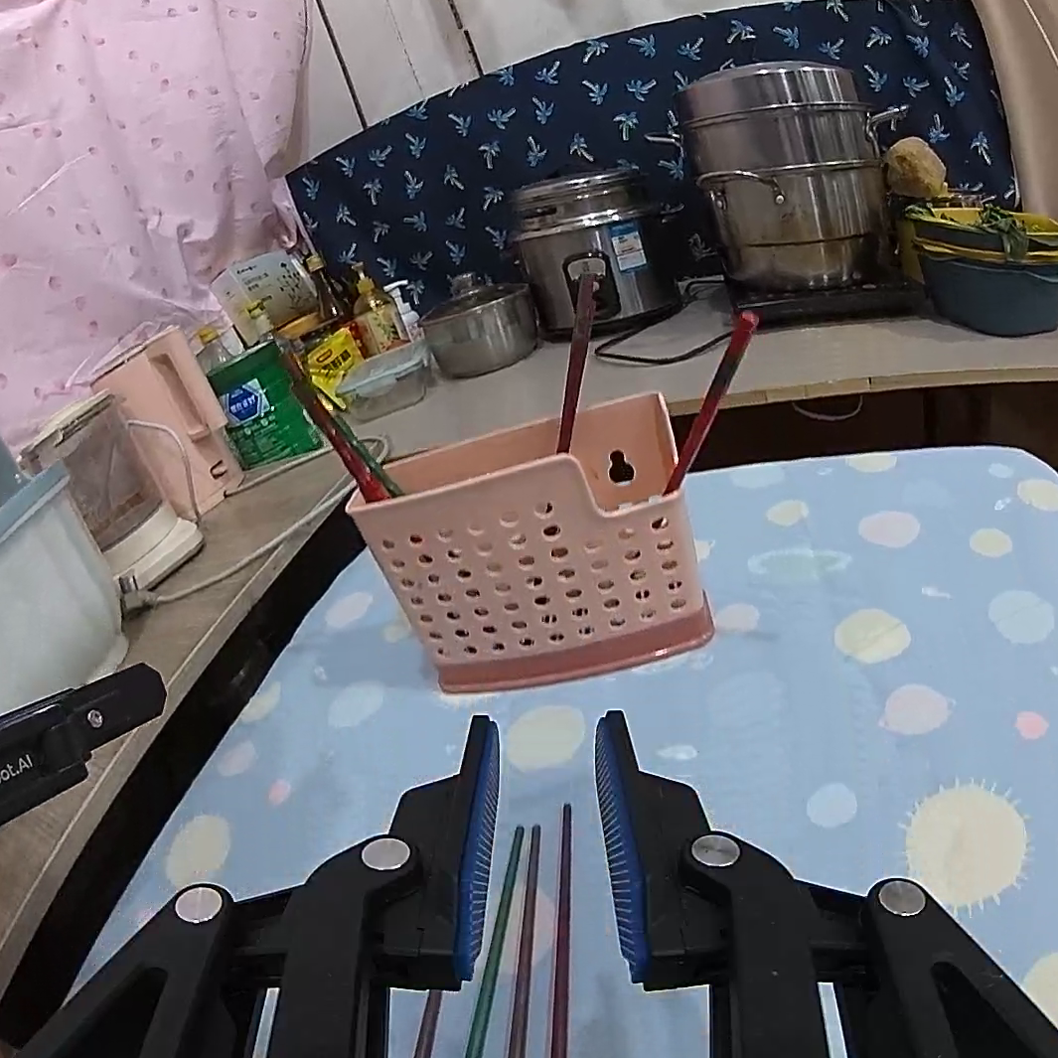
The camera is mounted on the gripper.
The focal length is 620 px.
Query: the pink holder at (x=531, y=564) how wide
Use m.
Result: Just about 0.178 metres.
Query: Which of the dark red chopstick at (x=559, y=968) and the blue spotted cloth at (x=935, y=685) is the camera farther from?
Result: The blue spotted cloth is more distant.
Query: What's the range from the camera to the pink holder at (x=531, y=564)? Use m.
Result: It's about 0.342 metres away.
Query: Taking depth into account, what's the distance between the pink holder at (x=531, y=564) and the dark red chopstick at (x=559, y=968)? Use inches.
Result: Best guess: 8.3 inches.
